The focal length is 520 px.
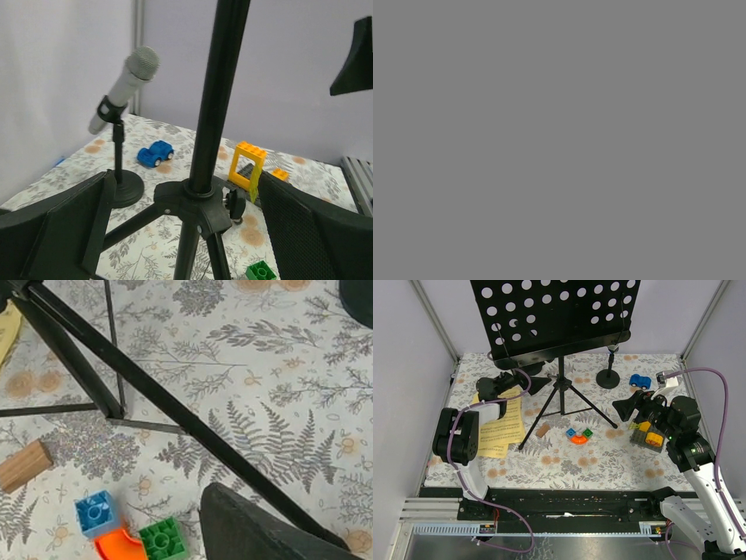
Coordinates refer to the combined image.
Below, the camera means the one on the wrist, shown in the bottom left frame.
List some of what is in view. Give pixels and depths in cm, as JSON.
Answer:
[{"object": "orange curved block", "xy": [131, 549], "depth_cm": 45.0}]

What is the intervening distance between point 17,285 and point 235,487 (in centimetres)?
25.9

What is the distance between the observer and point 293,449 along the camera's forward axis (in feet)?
1.547

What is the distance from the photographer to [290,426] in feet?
1.584

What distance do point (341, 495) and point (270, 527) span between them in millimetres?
352

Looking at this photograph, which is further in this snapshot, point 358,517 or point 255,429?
point 255,429

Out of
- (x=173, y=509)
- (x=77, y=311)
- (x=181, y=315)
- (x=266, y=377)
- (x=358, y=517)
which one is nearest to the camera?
(x=358, y=517)

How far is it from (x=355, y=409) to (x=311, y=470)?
66mm

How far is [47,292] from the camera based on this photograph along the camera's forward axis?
1.072ft

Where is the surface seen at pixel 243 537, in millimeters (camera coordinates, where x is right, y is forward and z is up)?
(11, 112, -25)

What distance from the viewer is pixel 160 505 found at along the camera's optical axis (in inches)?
18.75

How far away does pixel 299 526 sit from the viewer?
0.394 metres

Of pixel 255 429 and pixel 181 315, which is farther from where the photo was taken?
pixel 181 315

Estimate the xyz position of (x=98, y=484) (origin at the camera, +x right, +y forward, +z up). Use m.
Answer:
(-0.088, 0.502, -0.063)

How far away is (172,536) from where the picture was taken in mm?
434

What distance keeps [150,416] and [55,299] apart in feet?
0.704

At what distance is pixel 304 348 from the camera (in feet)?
1.694

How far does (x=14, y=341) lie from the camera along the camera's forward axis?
62.7cm
